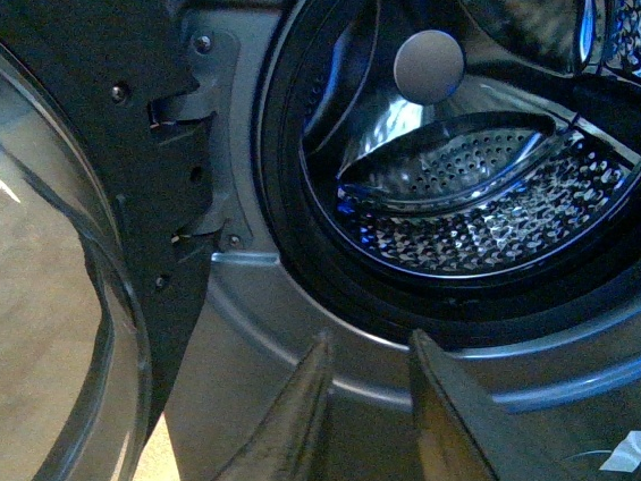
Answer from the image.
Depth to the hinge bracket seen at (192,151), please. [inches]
11.4 in

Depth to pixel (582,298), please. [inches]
16.0 in

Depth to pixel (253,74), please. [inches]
11.8 in

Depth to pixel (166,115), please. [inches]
10.9 in

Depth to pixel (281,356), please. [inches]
16.6 in

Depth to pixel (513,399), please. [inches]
17.4 in

